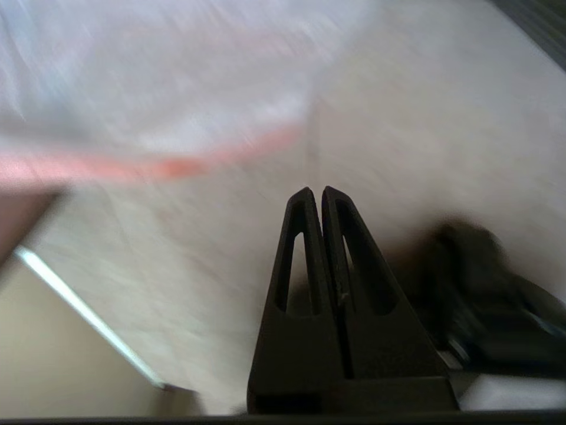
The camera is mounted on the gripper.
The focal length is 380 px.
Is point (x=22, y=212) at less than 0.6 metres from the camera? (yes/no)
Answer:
Yes
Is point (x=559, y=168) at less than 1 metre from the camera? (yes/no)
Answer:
Yes
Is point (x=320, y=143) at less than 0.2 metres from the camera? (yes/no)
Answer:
No
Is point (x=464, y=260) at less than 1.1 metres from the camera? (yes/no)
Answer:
Yes
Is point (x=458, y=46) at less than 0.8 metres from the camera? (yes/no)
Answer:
Yes
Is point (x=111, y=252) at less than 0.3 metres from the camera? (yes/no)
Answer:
No
